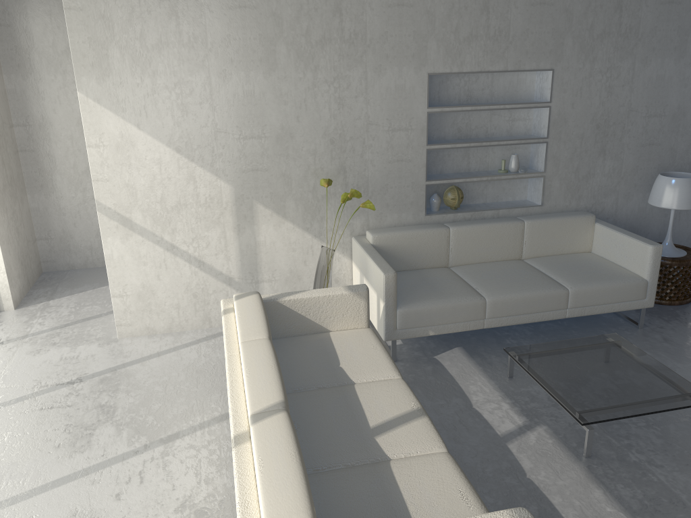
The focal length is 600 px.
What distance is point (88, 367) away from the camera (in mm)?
3732

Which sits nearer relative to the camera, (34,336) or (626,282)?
(626,282)

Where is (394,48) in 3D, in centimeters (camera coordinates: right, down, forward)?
(32, -138, 391)

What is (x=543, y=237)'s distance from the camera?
432 centimetres

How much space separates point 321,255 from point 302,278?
1.78 ft

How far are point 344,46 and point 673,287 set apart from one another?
291 centimetres

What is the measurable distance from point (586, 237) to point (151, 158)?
10.2ft

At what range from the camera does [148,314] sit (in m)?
4.10

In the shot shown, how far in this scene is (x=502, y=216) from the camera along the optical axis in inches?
176

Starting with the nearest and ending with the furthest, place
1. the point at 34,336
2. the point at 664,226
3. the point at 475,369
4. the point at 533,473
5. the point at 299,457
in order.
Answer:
the point at 299,457
the point at 533,473
the point at 475,369
the point at 34,336
the point at 664,226

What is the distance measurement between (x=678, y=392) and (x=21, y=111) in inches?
203

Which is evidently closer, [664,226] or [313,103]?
[313,103]

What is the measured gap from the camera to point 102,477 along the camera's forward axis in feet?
8.99

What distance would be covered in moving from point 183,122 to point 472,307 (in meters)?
2.14

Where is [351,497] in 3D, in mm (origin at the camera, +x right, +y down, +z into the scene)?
(22, 811, 2033)

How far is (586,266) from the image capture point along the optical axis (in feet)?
13.5

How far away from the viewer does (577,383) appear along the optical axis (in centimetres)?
305

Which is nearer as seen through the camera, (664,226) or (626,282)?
(626,282)

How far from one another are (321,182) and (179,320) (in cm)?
139

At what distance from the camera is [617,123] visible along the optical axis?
444 cm

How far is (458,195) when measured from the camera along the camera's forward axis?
439 centimetres

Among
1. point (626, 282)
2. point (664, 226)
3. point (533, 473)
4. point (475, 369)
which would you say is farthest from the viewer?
point (664, 226)

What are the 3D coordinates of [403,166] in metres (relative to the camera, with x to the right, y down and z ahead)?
(0.41, -0.65, 4.17)
